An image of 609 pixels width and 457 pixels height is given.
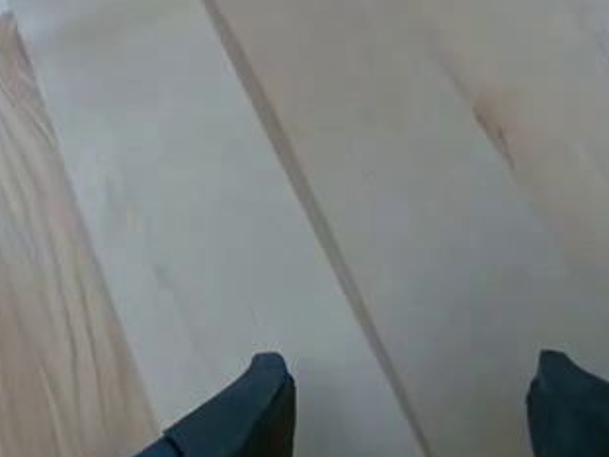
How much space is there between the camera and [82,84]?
0.156 m

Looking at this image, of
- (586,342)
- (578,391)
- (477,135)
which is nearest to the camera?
(578,391)

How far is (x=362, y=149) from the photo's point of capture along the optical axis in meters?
0.141

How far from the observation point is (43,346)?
129mm

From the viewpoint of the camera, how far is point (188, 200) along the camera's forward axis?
14.0cm

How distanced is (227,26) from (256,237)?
2.24 inches

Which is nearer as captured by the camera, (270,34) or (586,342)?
(586,342)

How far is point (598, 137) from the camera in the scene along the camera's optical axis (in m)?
0.136

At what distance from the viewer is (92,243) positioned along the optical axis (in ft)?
0.452

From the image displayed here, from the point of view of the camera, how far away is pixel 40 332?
0.130 m

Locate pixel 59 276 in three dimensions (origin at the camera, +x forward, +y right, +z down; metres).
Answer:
(0.135, -0.051, 0.010)

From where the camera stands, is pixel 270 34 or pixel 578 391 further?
pixel 270 34

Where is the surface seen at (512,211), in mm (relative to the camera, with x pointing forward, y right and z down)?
(131, 44, -3)

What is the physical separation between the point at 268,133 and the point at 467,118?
4.5cm

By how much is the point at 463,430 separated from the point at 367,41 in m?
0.092

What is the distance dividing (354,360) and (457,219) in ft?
0.121

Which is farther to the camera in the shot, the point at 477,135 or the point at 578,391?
the point at 477,135

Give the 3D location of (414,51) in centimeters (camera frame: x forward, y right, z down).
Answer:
(15.1, 2.6, -4.1)

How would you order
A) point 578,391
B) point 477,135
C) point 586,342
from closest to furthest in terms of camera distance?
1. point 578,391
2. point 586,342
3. point 477,135

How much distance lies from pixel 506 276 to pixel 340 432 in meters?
0.046

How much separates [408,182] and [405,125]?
0.047ft

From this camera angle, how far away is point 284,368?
0.101 meters

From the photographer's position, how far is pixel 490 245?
128mm
